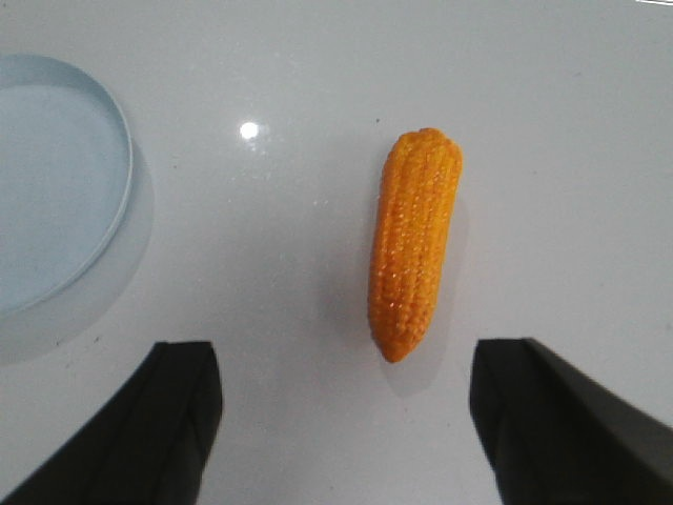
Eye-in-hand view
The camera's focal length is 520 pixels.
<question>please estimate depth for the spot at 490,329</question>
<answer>310 millimeters</answer>
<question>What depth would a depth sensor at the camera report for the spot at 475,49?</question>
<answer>375 millimeters</answer>
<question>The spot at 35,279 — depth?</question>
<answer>325 millimeters</answer>
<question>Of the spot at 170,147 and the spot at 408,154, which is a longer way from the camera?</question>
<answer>The spot at 170,147</answer>
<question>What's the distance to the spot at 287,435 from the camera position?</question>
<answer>293 millimeters</answer>
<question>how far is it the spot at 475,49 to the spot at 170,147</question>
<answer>227 millimeters</answer>
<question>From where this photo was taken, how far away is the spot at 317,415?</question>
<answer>296 millimeters</answer>
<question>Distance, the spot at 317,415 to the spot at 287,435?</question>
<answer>20 millimeters</answer>
